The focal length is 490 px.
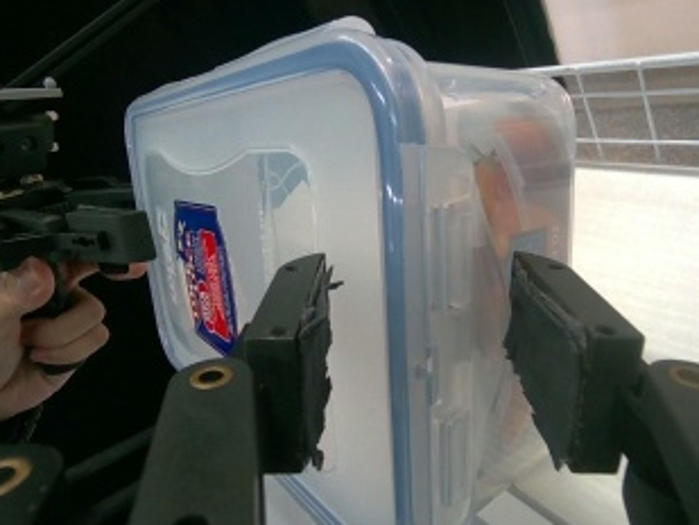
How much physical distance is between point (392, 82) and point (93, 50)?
1.15 meters

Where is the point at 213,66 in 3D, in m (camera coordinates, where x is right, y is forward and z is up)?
(-0.320, 1.182, 0.464)

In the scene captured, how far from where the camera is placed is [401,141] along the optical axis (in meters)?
0.08

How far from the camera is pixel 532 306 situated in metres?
0.09

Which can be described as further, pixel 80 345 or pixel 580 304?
pixel 80 345

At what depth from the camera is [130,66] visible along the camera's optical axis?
1.07m

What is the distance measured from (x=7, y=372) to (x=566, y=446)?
0.32m

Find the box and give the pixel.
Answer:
(272, 152)

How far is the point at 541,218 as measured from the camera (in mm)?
116

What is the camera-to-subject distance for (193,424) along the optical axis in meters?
0.06

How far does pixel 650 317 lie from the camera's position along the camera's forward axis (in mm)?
361

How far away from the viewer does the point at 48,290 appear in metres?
0.26

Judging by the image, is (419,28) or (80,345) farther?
(419,28)

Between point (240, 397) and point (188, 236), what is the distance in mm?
178

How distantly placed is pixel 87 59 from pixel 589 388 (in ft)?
3.90

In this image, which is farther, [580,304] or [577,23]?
[577,23]

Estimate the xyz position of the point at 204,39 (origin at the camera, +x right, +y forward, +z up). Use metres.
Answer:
(-0.333, 1.153, 0.515)

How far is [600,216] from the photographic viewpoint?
1.494 feet
